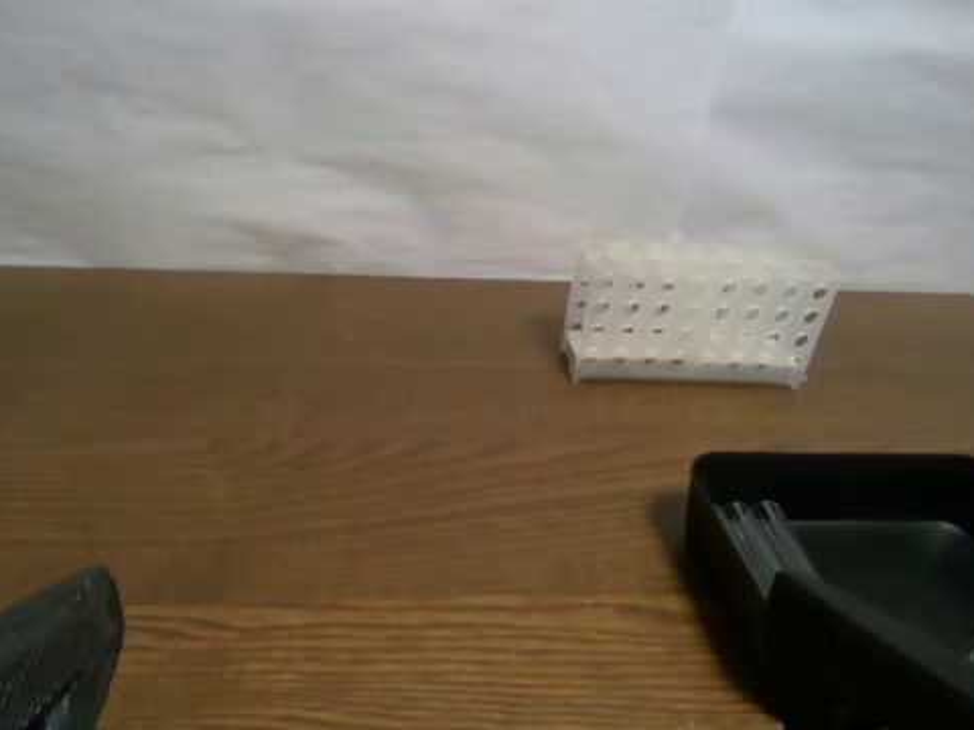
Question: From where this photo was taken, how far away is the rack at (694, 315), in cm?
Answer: Roughly 47 centimeters from the viewpoint.

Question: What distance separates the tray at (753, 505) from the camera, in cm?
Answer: Somewhere near 36 centimeters.

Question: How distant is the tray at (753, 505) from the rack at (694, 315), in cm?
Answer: Close to 16 centimeters.

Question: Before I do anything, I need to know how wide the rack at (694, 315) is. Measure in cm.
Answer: Around 10 centimeters, I'd say.

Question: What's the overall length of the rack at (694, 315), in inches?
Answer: It's 7 inches long.

